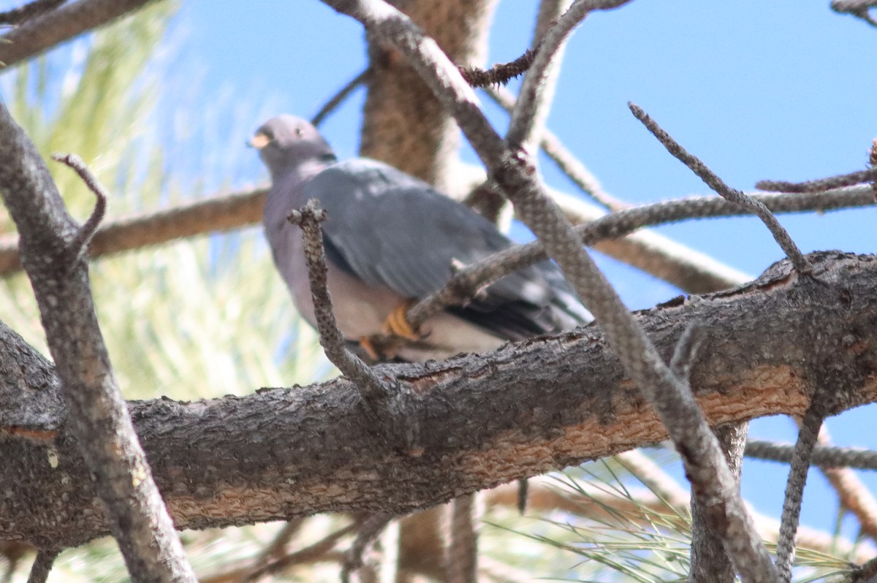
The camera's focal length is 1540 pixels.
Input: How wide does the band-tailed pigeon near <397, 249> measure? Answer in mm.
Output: That'd be about 131 millimetres.
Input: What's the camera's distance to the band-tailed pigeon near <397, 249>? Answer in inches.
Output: That's 46.1 inches.
